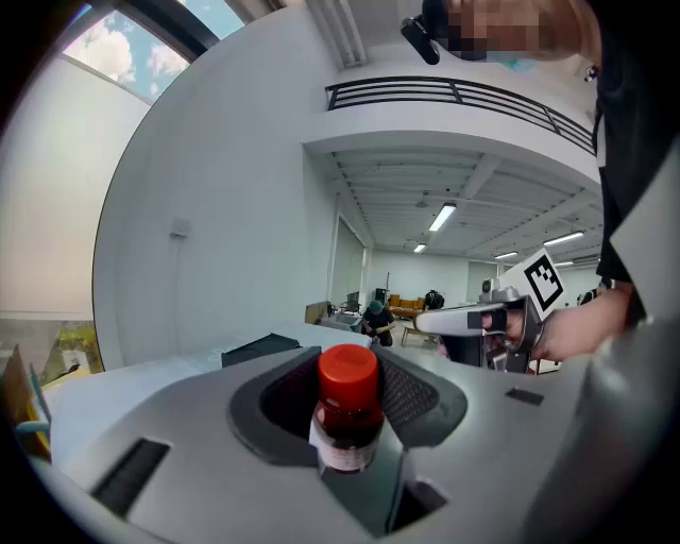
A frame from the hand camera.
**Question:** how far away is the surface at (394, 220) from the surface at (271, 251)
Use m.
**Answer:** 3.313 m

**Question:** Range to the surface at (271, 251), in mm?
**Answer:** 1204 mm

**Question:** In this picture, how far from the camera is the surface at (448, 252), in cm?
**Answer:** 499.5 cm

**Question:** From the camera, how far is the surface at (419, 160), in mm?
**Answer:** 1681 mm

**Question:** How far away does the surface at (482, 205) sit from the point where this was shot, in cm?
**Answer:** 225.6 cm

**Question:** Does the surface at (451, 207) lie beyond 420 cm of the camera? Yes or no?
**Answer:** no

